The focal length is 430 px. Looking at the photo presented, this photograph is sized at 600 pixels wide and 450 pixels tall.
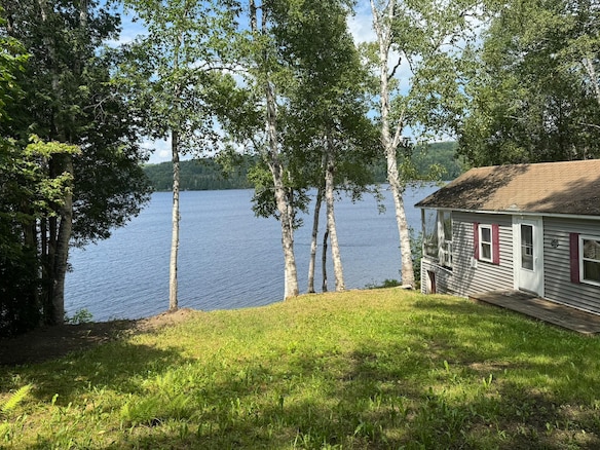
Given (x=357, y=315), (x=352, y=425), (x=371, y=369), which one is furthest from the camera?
(x=357, y=315)

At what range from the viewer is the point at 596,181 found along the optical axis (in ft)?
45.8

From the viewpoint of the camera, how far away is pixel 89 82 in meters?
15.2

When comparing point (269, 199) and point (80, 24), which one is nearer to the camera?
point (80, 24)

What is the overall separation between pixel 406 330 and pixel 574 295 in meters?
7.15

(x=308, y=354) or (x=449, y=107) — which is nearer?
(x=308, y=354)

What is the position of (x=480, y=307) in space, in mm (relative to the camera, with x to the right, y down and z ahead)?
(5632, 2582, 13291)

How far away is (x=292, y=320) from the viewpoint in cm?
1214

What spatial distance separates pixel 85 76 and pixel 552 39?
24856mm

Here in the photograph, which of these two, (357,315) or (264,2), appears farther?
(264,2)

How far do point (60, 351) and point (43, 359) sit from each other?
2.42ft

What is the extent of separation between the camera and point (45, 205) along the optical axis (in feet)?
44.0

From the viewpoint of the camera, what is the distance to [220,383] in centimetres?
635

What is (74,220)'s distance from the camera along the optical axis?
744 inches

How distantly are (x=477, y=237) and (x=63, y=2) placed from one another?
18996 mm

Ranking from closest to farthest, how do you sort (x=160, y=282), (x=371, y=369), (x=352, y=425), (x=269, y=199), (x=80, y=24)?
(x=352, y=425) < (x=371, y=369) < (x=80, y=24) < (x=269, y=199) < (x=160, y=282)

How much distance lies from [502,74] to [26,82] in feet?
85.1

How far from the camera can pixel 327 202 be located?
22515 millimetres

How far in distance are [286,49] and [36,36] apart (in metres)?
10.1

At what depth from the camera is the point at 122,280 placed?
37380 mm

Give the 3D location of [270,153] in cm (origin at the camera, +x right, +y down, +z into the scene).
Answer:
(-136, -334, 2003)

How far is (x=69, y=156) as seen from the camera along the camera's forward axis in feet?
50.8

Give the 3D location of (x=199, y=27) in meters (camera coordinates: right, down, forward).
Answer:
(-3.82, -7.54, 16.38)
